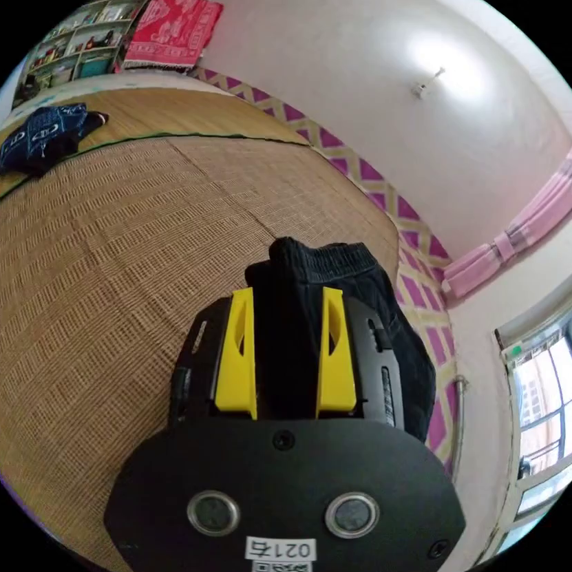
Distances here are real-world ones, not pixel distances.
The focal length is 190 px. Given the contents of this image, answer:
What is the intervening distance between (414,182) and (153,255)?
163.6cm

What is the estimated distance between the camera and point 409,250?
47.74 inches

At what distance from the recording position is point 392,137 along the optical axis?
1.054 m

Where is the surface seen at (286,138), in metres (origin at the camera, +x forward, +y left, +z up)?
(1.077, 0.003, 0.969)

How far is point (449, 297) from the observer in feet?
3.802

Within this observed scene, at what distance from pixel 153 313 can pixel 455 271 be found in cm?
161.2

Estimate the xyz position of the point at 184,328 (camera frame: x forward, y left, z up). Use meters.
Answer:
(0.278, 0.159, -0.066)

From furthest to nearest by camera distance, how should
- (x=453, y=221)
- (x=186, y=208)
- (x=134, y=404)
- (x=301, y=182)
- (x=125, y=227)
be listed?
1. (x=453, y=221)
2. (x=301, y=182)
3. (x=186, y=208)
4. (x=125, y=227)
5. (x=134, y=404)

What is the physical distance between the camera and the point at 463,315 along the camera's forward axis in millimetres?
935

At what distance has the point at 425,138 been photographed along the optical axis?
934mm

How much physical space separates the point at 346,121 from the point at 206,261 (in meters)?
1.558

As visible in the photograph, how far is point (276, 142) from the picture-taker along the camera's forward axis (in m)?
0.956

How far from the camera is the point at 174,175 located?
434 millimetres

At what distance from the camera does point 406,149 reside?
105.3cm

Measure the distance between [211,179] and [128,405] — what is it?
0.568m

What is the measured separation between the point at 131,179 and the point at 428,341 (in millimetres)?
1208

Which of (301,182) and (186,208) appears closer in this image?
(186,208)

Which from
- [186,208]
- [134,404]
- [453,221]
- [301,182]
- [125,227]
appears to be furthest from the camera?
[453,221]

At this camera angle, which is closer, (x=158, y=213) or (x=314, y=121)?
(x=158, y=213)

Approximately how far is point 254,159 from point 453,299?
1.535m

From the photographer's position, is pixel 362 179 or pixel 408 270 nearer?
pixel 408 270

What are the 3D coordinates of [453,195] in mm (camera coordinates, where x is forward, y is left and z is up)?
(1035, -1239, 685)

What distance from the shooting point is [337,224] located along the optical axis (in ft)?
2.515
